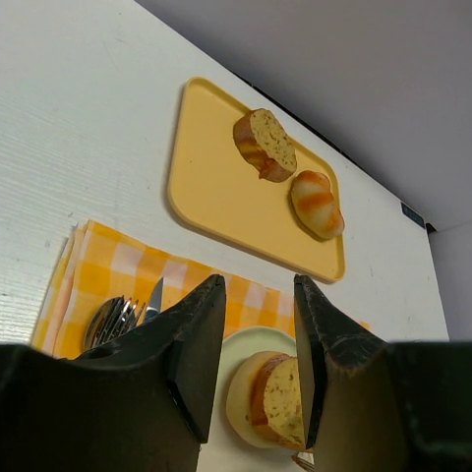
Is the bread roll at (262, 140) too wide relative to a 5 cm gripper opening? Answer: Yep
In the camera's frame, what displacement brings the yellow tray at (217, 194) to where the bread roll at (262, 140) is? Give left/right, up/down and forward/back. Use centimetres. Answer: 5 right, 8 up and 6 forward
